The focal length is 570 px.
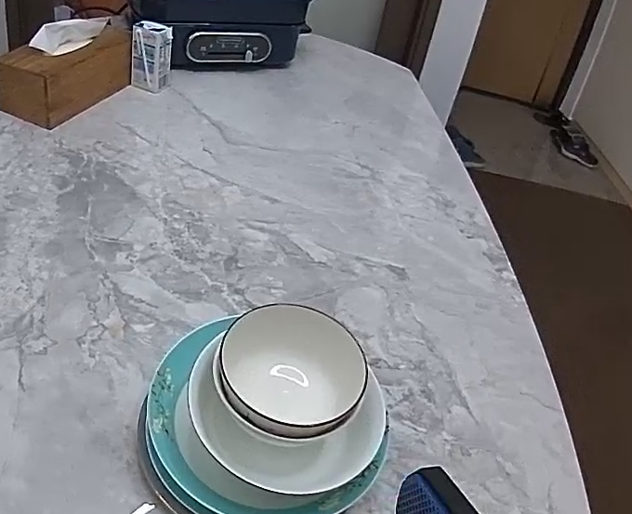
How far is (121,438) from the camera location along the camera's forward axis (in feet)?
1.661

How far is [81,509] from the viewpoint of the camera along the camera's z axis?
1.398ft

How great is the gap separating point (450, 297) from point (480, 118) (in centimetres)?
273.0

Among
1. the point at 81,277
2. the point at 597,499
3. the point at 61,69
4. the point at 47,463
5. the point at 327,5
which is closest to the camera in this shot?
the point at 47,463

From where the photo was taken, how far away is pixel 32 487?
0.428 metres

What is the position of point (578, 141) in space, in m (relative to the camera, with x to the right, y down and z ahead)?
(1.768, -0.764, 3.462)

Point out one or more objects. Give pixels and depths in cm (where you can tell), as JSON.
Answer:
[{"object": "small white bowl", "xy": [293, 371]}, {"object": "teal plate", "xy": [179, 448]}, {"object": "wider pale bowl", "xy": [286, 448]}, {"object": "table", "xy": [86, 234], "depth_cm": 71.3}]

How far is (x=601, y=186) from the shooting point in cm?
318.0

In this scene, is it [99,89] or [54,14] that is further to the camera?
[54,14]

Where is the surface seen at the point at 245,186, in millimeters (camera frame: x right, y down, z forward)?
(-105, -108, 872)

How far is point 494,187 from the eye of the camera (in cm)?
267.8

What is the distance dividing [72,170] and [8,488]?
0.523m

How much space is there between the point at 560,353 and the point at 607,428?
0.324 meters

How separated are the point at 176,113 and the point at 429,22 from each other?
1.854 metres

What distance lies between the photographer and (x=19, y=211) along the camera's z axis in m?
0.712

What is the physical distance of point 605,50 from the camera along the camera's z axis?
3401mm

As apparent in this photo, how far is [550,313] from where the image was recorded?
6.883 ft

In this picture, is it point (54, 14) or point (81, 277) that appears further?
point (54, 14)
